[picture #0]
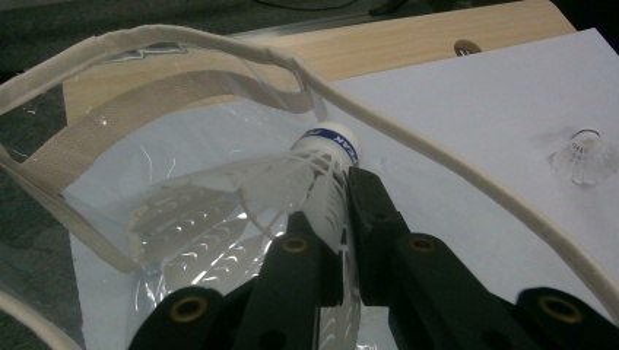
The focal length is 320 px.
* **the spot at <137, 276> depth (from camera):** 275 millimetres
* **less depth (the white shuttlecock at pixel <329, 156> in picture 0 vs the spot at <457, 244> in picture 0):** The white shuttlecock at pixel <329, 156> in picture 0
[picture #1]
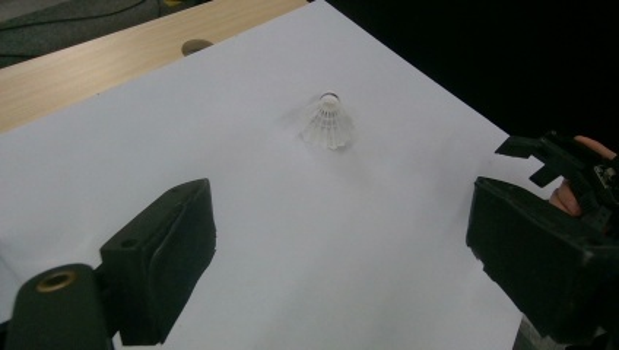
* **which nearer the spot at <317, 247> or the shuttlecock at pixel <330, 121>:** The spot at <317, 247>
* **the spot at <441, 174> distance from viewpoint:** 415 millimetres
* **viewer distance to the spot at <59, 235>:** 261 millimetres
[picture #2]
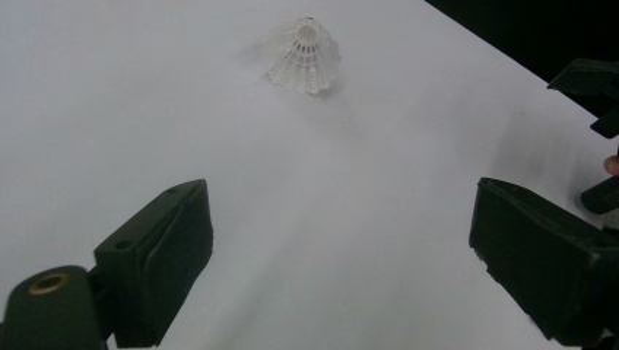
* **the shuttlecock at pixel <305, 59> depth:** 292 millimetres
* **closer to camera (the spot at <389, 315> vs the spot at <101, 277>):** The spot at <101, 277>
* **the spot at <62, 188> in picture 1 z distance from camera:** 280 millimetres
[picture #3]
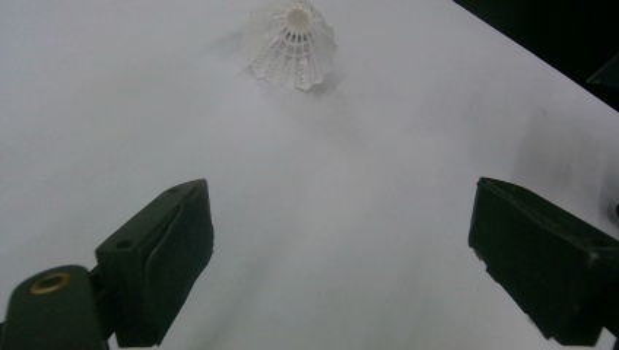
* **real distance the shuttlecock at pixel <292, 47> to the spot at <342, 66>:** 43 millimetres
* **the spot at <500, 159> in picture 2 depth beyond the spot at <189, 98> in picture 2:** 61 millimetres
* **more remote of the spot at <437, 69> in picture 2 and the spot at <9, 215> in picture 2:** The spot at <437, 69> in picture 2
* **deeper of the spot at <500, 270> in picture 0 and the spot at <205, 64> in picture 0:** The spot at <500, 270> in picture 0
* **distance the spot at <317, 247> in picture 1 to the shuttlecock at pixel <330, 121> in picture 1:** 167 millimetres
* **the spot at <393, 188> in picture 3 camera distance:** 216 millimetres
